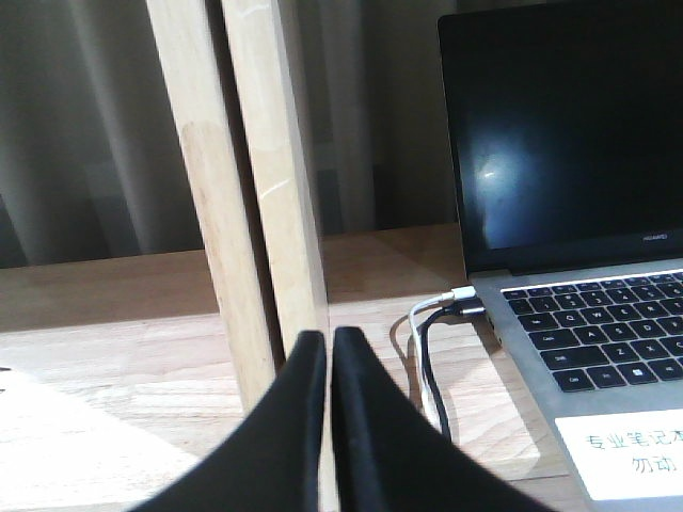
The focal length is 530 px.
Depth order question: does the spot at pixel (x=283, y=131) come after the spot at pixel (x=638, y=111) going away from the camera? Yes or no?
=> no
Depth estimate for the spot at pixel (x=171, y=246), please. Answer in a sentence.
=> The distance between the lens and the spot at pixel (x=171, y=246) is 63.7 centimeters.
Which one is more distant from the lens: the spot at pixel (x=243, y=123) or the spot at pixel (x=123, y=411)? Answer in a sentence.
=> Checking the spot at pixel (x=243, y=123) against the spot at pixel (x=123, y=411), the farther from the camera turns out to be the spot at pixel (x=123, y=411).
Length of the straight line joining the spot at pixel (x=504, y=243) and the spot at pixel (x=243, y=123)? Answer in a sentence.
=> The spot at pixel (x=243, y=123) lies at a distance from the spot at pixel (x=504, y=243) of about 29.0 centimeters.
Where along the depth axis is the spot at pixel (x=78, y=307), counting from the camera? Answer in a sentence.
=> In camera coordinates, the spot at pixel (x=78, y=307) has a depth of 48.3 centimeters.
